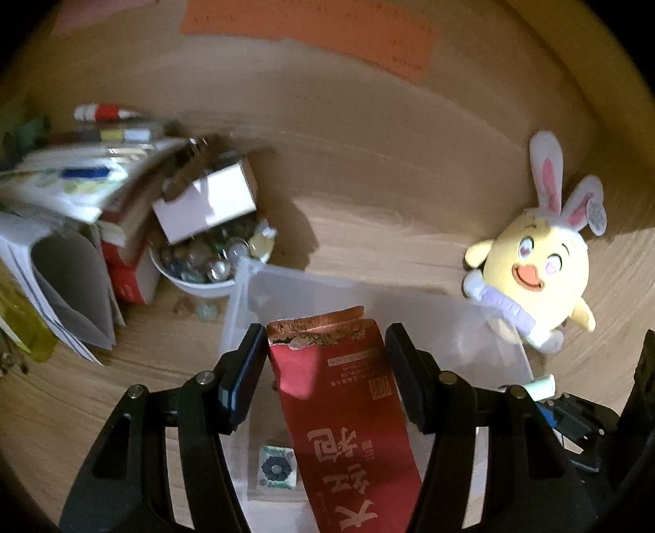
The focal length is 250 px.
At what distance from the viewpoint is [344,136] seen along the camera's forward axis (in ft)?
0.667

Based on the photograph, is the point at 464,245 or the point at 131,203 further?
the point at 464,245

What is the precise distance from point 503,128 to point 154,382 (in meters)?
0.410

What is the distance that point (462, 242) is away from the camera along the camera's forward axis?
32.3 centimetres

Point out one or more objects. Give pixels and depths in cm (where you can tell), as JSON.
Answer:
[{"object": "clear plastic bin", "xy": [262, 287]}, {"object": "red envelope", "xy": [348, 414], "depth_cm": 9.3}, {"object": "white box", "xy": [204, 204], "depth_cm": 15.3}]

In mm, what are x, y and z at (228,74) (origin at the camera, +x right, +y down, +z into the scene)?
(-78, -151, 146)

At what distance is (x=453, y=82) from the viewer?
6.46 inches

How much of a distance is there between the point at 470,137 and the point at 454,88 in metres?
0.059

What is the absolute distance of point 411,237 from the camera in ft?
1.000

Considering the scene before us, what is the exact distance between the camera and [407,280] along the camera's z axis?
1.058 ft

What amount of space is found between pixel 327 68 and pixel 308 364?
206 millimetres

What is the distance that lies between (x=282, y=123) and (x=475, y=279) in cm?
29.7

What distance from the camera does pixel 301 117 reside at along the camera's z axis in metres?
0.186

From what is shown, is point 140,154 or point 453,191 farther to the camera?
point 453,191

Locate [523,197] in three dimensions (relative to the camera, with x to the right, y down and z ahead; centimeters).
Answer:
(27.8, -9.5, 26.8)

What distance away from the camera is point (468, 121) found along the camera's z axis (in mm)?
194

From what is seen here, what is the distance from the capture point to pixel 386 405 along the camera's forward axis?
95 mm

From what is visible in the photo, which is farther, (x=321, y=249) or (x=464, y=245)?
(x=464, y=245)
